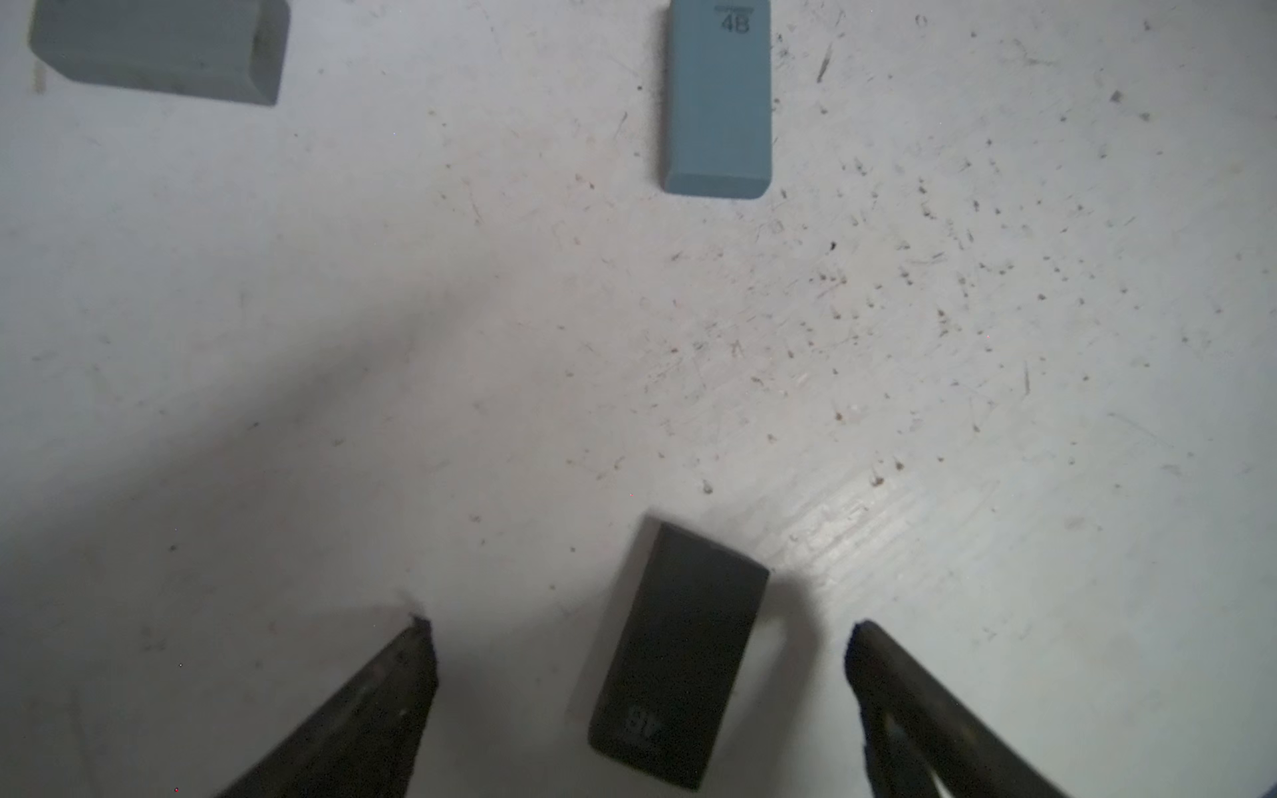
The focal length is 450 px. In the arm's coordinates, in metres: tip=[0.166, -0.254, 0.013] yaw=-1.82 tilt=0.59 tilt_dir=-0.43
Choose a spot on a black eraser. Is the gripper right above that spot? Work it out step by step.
Black eraser: at (680, 656)
Where the gripper would land: (636, 643)
Gap right in the picture ≈ 0.008 m
Gap up in the picture ≈ -0.001 m
Picture right, in the arm's axes = (cos(yaw), sin(yaw)) = (cos(-1.82), sin(-1.82)) = (-0.247, -0.969)
Picture up, in the arm's axes = (-sin(yaw), cos(yaw)) = (0.969, -0.247)
Move = gap right × picture right + gap up × picture up = 0.008 × (-0.247, -0.969) + (-0.001) × (0.969, -0.247) = (-0.003, -0.008) m
Goal = tip + move = (0.166, -0.254) + (-0.003, -0.008) = (0.163, -0.262) m
Length of the move = √((-0.003)² + (-0.008)²) = 0.009 m
Lined up (within 0.02 m)? 0.009 < 0.02, so yes
